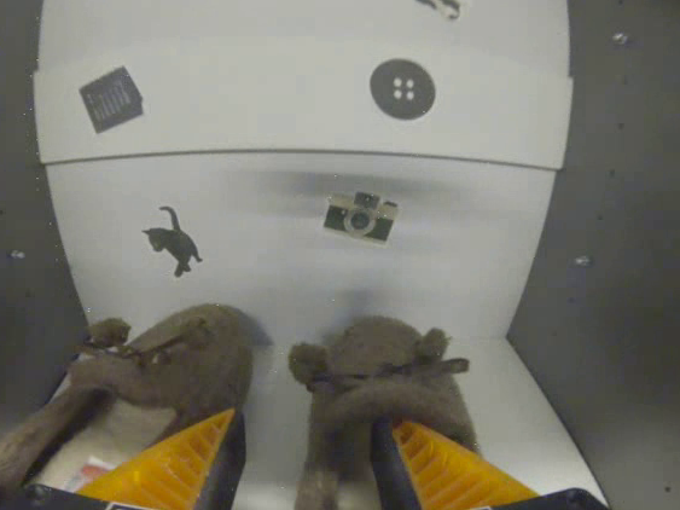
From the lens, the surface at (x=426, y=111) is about 0.222 metres away.
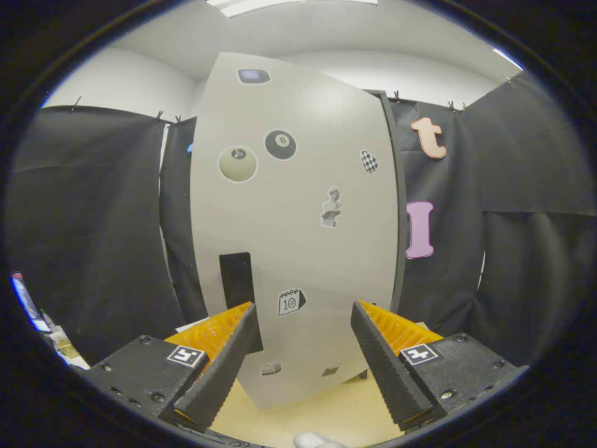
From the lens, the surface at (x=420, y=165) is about 0.871 metres away.
